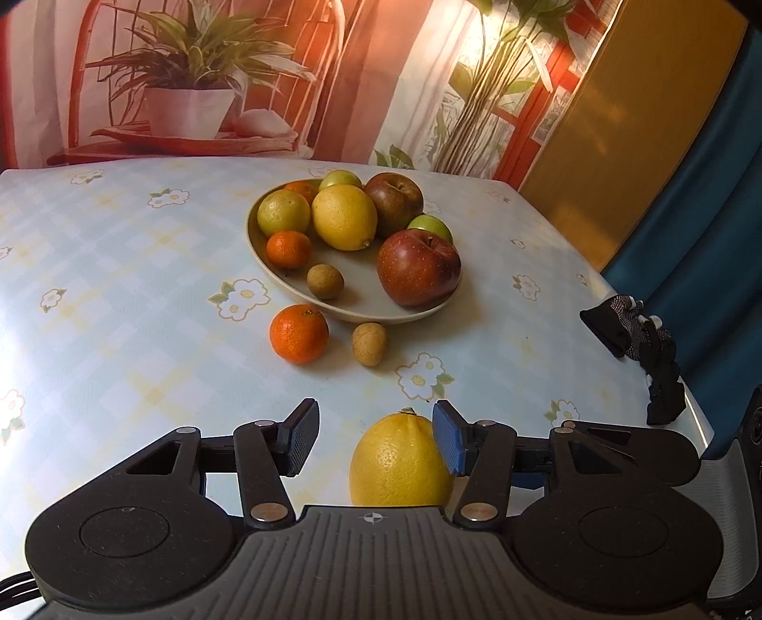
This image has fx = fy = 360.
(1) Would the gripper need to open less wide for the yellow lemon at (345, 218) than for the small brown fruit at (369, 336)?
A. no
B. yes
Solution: A
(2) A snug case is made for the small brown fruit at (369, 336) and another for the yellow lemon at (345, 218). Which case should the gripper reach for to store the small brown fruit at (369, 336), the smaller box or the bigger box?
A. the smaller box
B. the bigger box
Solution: A
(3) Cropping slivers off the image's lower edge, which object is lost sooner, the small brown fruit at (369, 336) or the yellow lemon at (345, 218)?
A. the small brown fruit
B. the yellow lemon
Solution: A
